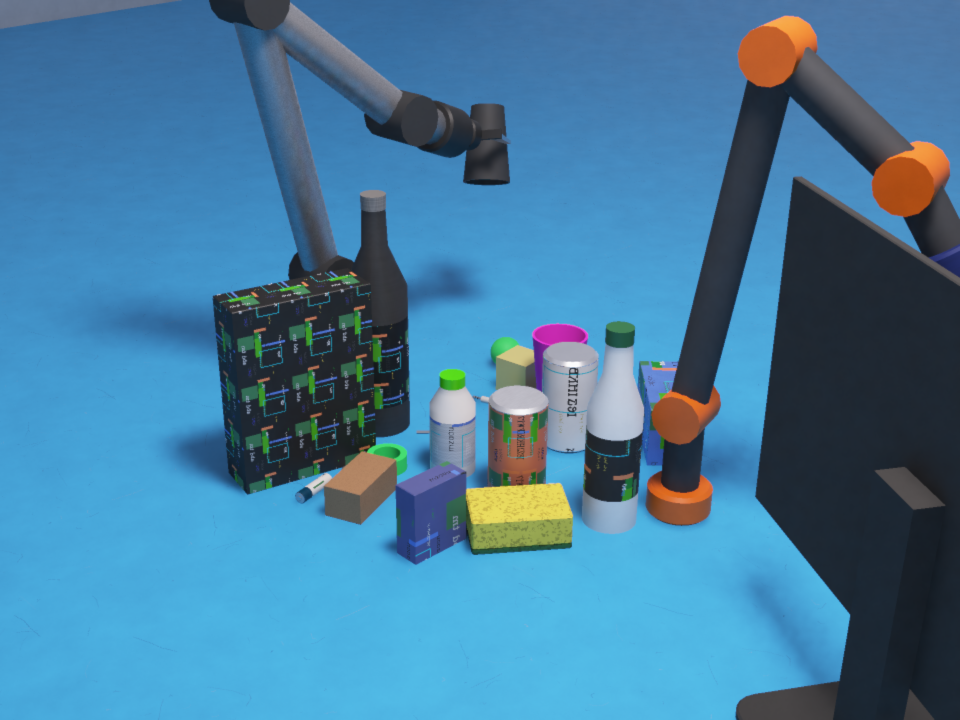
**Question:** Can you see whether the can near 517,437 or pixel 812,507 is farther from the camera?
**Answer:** The can near 517,437.

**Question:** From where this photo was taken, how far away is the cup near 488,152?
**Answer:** 169cm.

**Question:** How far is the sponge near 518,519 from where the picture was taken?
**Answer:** 129cm.

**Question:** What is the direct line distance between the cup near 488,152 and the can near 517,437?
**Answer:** 50cm.

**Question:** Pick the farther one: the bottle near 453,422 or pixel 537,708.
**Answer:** The bottle near 453,422.

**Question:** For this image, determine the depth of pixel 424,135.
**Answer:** 151cm.

